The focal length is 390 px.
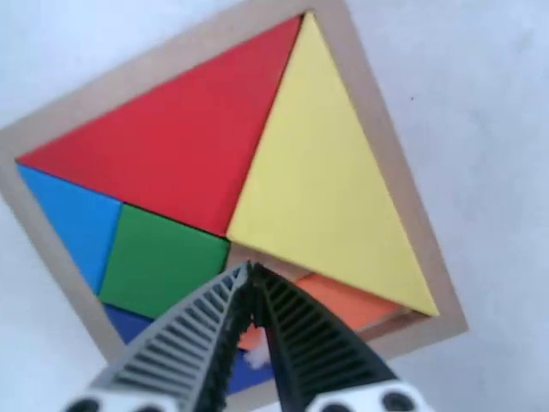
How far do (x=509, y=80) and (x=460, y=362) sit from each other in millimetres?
98

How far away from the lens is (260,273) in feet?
0.40

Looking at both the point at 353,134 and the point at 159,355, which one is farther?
the point at 353,134

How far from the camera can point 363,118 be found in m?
0.12

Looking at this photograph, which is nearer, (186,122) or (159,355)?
(159,355)

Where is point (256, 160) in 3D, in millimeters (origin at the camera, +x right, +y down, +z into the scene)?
(-6, -15, 122)

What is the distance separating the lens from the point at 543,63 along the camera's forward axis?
0.12 m

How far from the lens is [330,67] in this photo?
0.12 metres

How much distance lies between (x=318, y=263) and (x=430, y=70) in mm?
69

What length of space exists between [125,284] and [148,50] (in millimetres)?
76

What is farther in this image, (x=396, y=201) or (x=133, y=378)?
(x=396, y=201)

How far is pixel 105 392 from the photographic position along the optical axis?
0.07m

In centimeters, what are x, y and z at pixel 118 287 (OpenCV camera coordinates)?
(-5.3, 2.7, 13.1)

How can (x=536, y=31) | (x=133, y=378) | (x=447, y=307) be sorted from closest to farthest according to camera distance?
(x=133, y=378) → (x=536, y=31) → (x=447, y=307)

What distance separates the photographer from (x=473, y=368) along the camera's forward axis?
0.14 metres

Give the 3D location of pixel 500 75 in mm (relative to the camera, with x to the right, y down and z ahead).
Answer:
(69, -40, 118)

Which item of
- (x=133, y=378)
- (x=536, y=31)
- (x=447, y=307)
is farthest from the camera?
(x=447, y=307)

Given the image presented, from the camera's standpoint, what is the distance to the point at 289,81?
0.12 m

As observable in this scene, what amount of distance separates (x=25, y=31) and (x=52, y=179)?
0.05 m

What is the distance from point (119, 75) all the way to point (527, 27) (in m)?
0.12

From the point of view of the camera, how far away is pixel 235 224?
12.6cm

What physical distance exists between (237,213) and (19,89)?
0.259 feet

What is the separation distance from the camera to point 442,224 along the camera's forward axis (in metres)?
0.13
